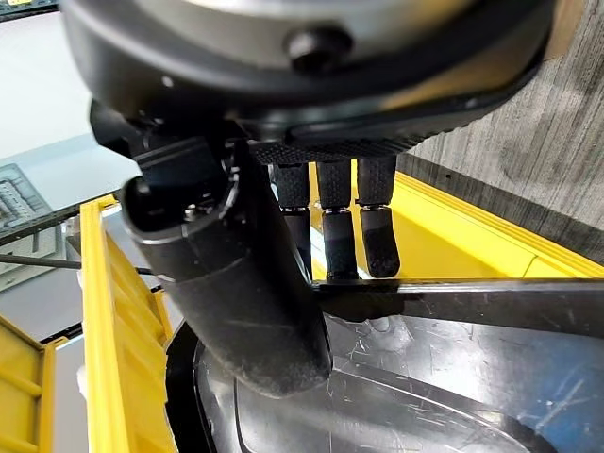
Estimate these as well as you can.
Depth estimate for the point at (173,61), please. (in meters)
0.043
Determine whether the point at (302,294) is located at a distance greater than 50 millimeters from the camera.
Yes
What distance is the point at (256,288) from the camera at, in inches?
2.6
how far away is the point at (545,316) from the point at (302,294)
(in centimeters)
8.7
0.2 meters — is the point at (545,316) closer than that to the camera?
Yes
